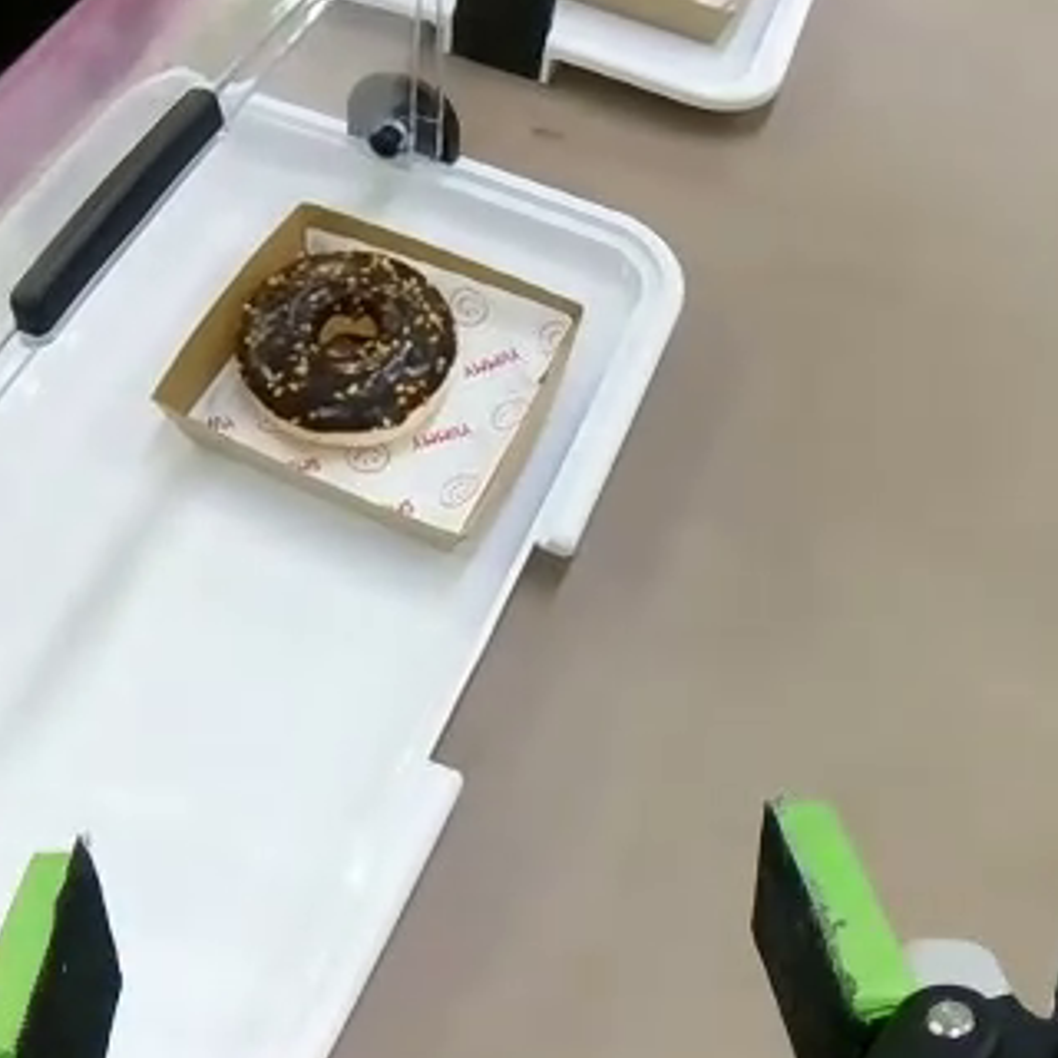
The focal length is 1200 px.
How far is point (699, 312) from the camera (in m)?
0.557
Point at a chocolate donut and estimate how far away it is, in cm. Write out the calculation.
Pixel: (345, 335)
Edges: (239, 348), (454, 348)
Size in the image = 454 - 239 = 215 px
True size ~ 9.0 cm
Distance = focal length * true size / size in the image = 1200 * 9.0 / 215 = 50.2 cm
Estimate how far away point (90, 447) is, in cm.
50.2
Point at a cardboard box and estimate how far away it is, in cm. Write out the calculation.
Pixel: (441, 477)
Edges: (217, 302), (534, 435)
Size in the image = sqrt((534 - 217)**2 + (435 - 302)**2) = 344 px
True size ~ 14.8 cm
Distance = focal length * true size / size in the image = 1200 * 14.8 / 344 = 51.6 cm
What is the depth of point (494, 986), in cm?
39.9
